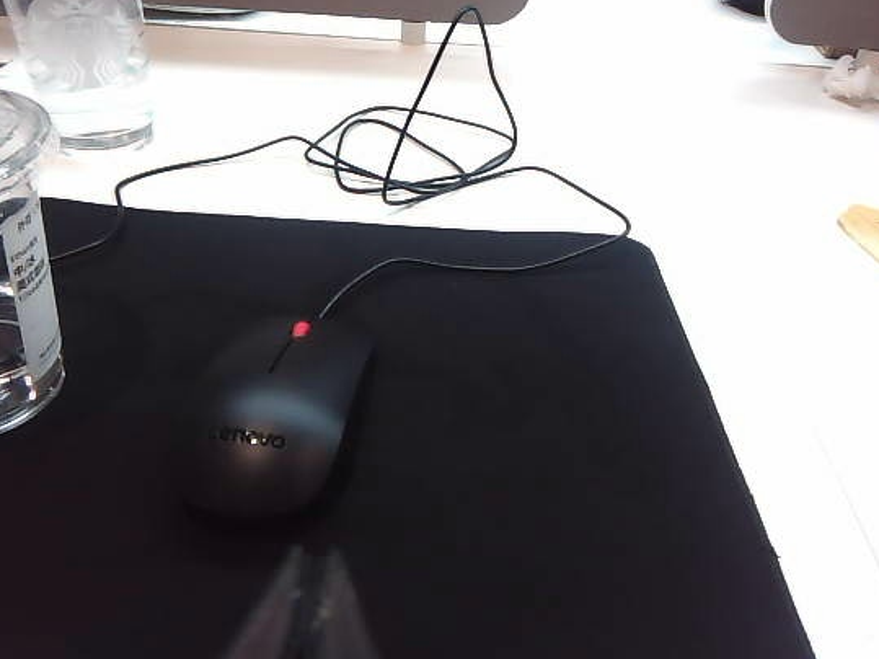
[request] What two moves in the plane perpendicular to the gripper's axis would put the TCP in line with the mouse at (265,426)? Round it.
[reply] The gripper should go 1 inch left and 3 inches down.
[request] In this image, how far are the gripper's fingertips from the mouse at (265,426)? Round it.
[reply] Close to 6 inches.
